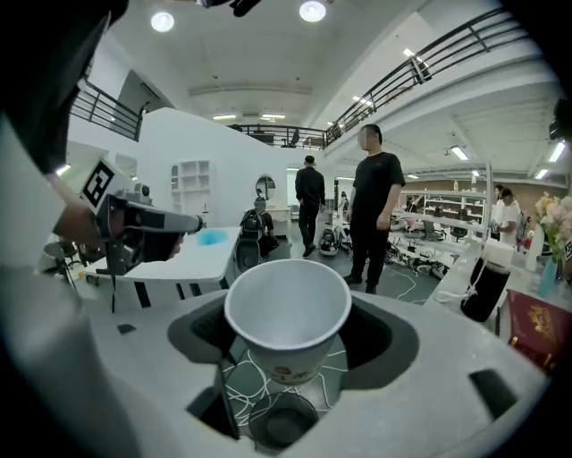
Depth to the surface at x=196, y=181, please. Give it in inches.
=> 101.2
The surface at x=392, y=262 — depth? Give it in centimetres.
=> 183.9
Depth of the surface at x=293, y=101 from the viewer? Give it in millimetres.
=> 5204
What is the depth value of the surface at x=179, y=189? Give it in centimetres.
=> 247.1
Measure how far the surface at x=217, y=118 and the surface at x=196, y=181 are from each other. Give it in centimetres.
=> 601.6
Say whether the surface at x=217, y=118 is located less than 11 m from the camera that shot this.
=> Yes
